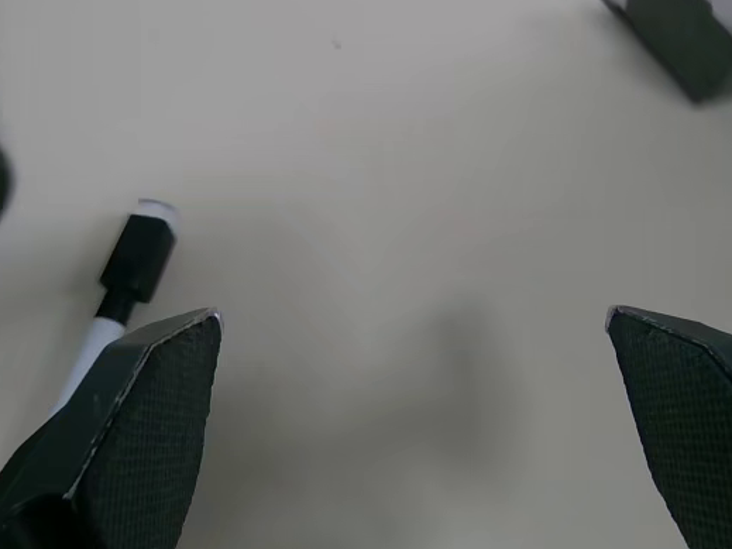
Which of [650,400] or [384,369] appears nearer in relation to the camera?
[650,400]

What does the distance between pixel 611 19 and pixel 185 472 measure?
240 mm

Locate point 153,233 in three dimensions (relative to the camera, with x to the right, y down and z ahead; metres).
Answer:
(-0.063, -0.012, 0.165)

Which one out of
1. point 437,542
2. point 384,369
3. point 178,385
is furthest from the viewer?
point 384,369

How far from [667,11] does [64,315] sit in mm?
232

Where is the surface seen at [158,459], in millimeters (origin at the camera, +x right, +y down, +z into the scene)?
(-27, 24, 71)

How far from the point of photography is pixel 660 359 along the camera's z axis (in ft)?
0.277

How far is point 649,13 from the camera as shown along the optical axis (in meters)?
0.213

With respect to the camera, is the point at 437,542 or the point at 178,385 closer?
the point at 178,385

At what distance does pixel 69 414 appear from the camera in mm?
63

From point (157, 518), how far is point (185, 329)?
2.8cm

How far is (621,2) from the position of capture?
0.742 feet

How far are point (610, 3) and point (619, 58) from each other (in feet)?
0.111

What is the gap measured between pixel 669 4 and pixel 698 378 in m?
0.186

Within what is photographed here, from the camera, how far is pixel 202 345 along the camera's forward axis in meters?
0.092

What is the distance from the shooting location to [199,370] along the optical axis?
89 millimetres

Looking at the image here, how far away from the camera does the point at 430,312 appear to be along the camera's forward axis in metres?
0.158

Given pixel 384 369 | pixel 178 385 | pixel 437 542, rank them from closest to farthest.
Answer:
pixel 178 385 < pixel 437 542 < pixel 384 369

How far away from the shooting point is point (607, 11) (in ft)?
0.764

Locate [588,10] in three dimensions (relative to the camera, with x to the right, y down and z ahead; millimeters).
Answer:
(94, -111, 233)

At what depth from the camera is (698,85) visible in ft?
0.653

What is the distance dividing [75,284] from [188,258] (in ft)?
0.112
